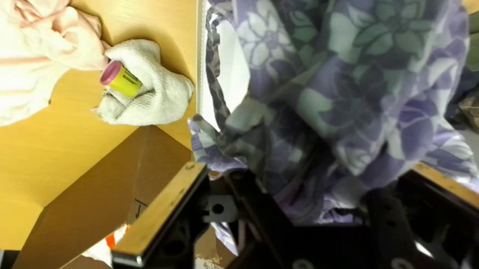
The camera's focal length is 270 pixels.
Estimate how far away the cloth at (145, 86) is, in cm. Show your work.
Real size ≈ 15.5 cm
Opposite edges: (139, 125), (154, 42)
Apparent size = √((154 - 139)² + (125 - 42)²) = 84 px
Distance from the camera = focal length · real size / apparent size = 270 · 15.5 / 84 = 49.8 cm
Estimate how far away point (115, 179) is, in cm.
54.3
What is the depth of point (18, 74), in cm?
51.2
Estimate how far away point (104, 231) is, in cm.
44.1
